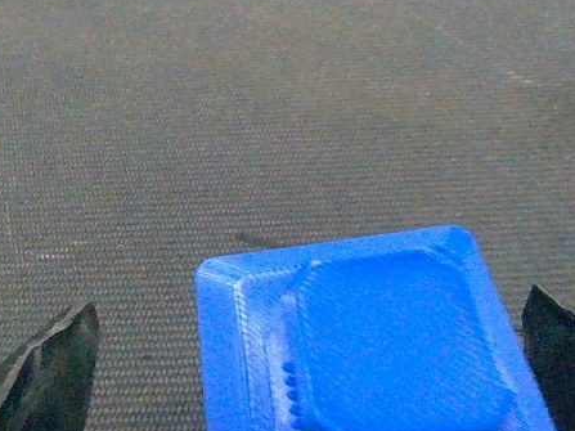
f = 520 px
Tell me the distance between the camera and pixel [85, 192]. [m] A rough figure will do.
=> 0.17 m
depth of pixel [26, 209]
[m] A rough figure will do.
=> 0.17 m
Judge whether pixel [345, 305] lies more than 0.035 m away from the camera.
=> Yes
How long would a straight line from pixel [332, 68] to pixel [52, 36] be in m? A rough figure will do.
=> 0.13 m
